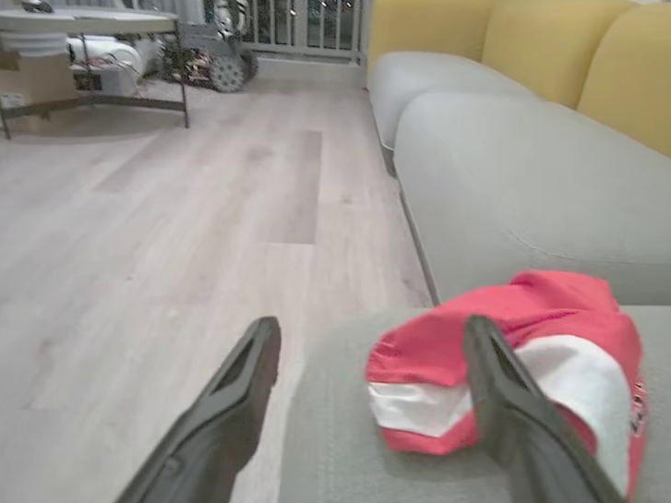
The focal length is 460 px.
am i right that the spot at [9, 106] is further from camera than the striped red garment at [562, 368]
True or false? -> True
